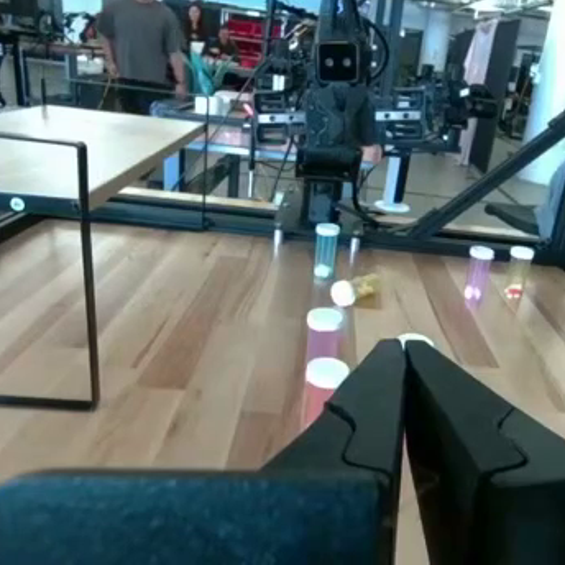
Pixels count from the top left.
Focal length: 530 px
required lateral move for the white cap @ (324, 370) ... left
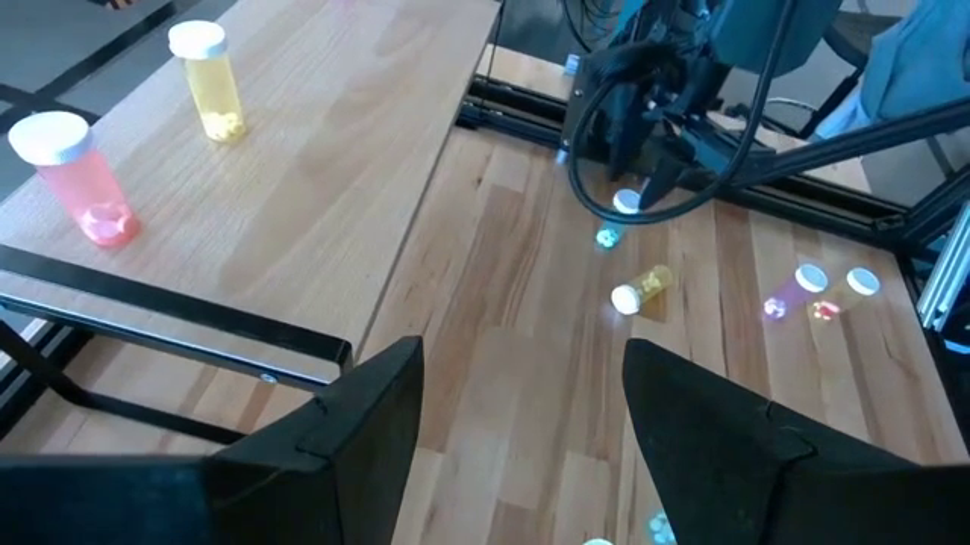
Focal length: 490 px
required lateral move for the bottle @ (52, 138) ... left
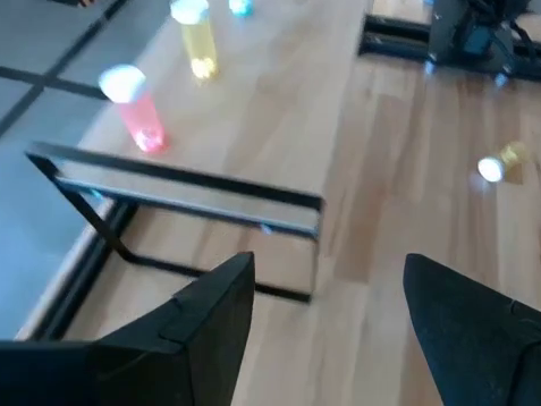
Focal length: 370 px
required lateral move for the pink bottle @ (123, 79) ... left
